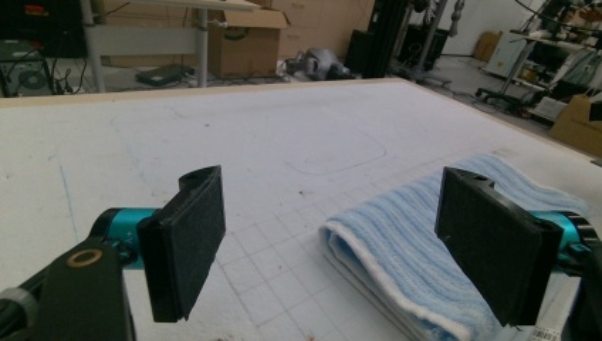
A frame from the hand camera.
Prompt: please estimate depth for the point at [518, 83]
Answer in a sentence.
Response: The distance from the camera to the point at [518, 83] is 367.0 centimetres.

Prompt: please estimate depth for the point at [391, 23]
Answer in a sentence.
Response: The distance from the camera to the point at [391, 23] is 153.7 centimetres.

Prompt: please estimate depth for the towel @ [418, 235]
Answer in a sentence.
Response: The distance from the camera to the towel @ [418, 235] is 25.0 centimetres.

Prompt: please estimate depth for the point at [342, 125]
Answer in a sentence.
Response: The distance from the camera to the point at [342, 125] is 43.5 centimetres.

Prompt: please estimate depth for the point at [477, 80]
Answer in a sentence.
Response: The distance from the camera to the point at [477, 80] is 390.4 centimetres.

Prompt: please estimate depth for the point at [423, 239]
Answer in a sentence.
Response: The distance from the camera to the point at [423, 239] is 24.8 centimetres.

